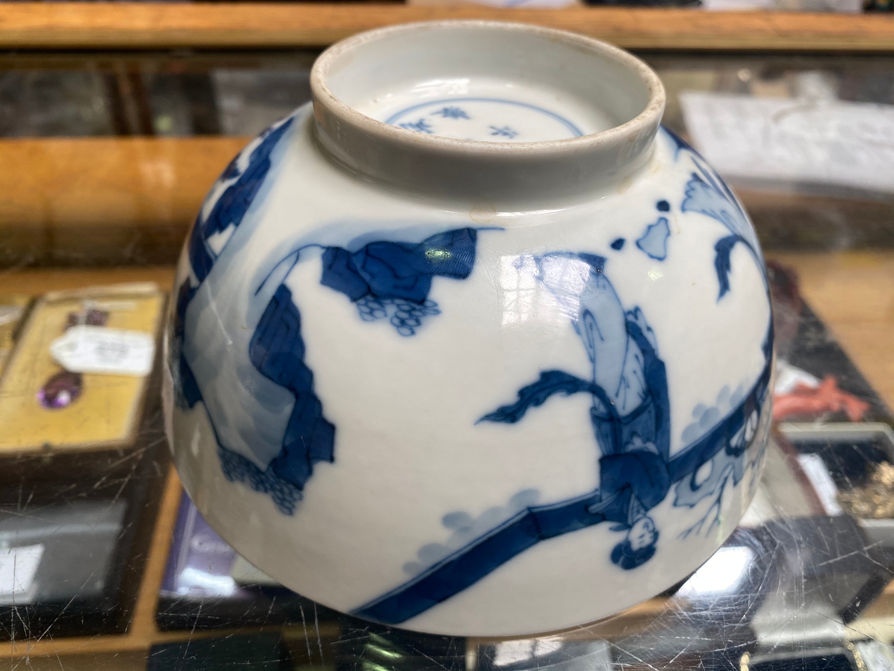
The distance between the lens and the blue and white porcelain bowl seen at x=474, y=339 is 21 cm.
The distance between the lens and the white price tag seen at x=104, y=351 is 36 cm.
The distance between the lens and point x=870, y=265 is 44 cm.
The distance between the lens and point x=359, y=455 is 21 cm.
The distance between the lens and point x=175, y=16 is 45 cm.
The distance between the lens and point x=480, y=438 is 20 cm.
